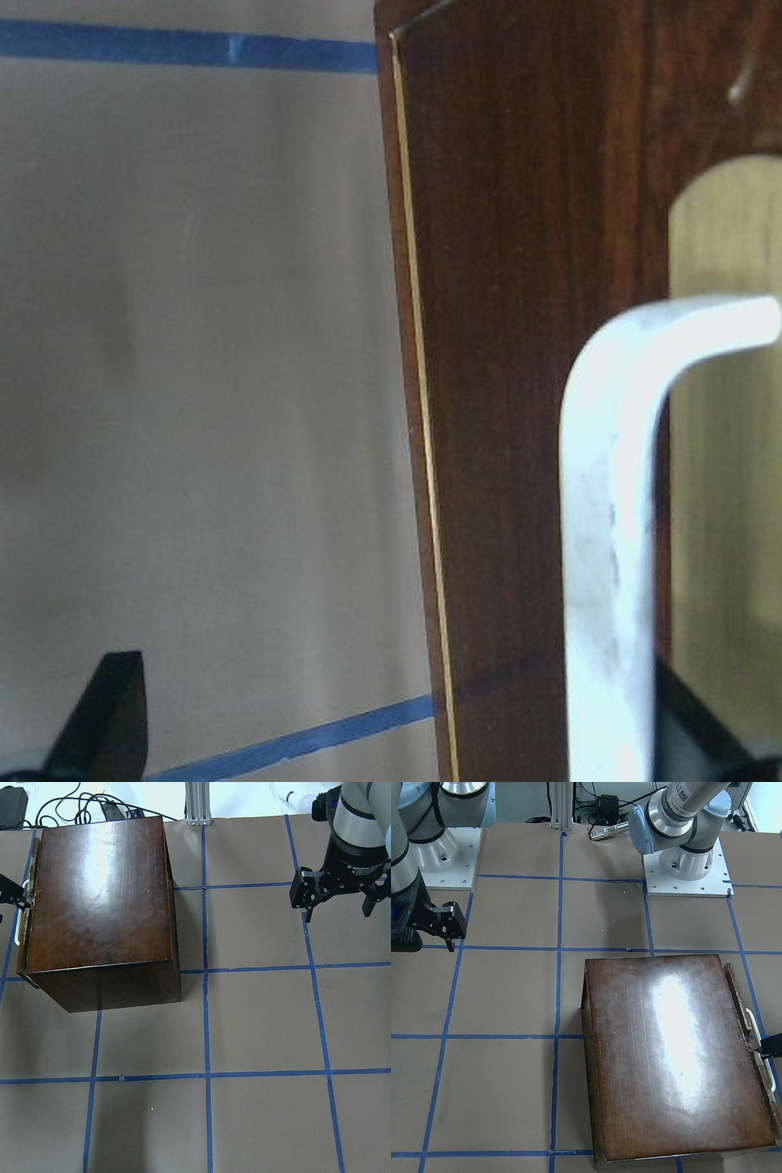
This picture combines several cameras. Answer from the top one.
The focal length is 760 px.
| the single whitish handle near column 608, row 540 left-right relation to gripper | right |
